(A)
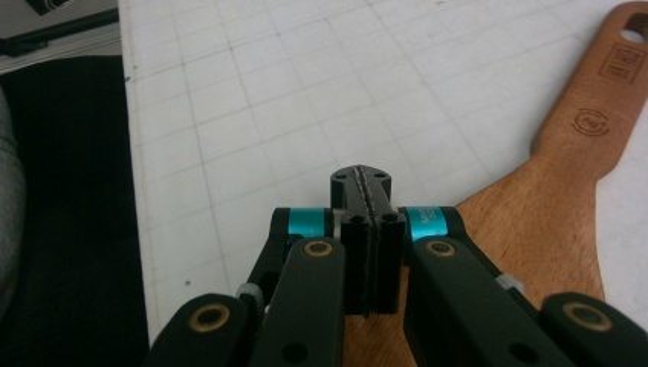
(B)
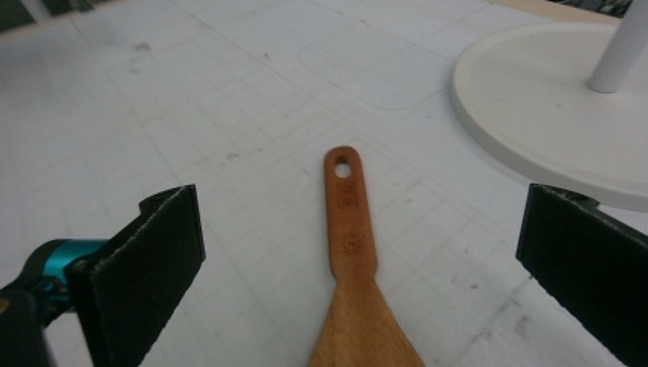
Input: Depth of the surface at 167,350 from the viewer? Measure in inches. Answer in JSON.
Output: {"result_in": 6}
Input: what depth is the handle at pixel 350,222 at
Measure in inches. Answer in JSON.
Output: {"result_in": 7}
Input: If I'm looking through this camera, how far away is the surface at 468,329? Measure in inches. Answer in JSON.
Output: {"result_in": 6}
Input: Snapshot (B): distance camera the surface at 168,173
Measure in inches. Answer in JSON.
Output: {"result_in": 9}
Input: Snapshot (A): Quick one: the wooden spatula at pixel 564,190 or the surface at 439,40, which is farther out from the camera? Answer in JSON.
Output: {"result": "surface at 439,40"}
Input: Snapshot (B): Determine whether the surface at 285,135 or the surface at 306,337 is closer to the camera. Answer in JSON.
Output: {"result": "surface at 306,337"}
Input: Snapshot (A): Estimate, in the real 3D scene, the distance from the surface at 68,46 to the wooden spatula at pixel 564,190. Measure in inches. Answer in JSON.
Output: {"result_in": 63}
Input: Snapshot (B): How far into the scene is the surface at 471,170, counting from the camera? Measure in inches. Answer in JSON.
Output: {"result_in": 8}
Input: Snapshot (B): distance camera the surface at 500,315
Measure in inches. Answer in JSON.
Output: {"result_in": 6}
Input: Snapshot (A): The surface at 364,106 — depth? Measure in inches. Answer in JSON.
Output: {"result_in": 5}
